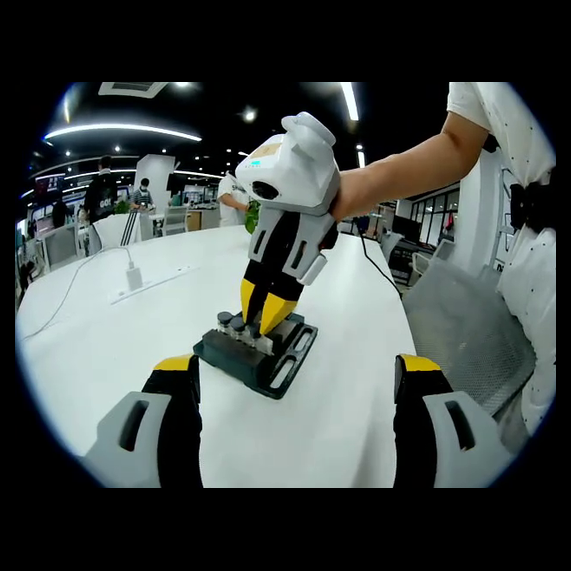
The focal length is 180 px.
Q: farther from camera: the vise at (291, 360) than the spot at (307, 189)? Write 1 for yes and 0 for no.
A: 1
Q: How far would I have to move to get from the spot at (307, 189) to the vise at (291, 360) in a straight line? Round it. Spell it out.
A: Twenty-one centimetres
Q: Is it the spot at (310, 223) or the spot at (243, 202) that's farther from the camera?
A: The spot at (243, 202)
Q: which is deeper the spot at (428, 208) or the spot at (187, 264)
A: The spot at (428, 208)
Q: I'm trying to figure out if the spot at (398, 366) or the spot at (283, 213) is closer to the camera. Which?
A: The spot at (398, 366)
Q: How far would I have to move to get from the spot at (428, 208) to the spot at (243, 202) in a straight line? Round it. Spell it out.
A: Six hundred twelve centimetres
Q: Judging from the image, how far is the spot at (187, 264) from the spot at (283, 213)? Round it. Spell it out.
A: Forty-nine centimetres
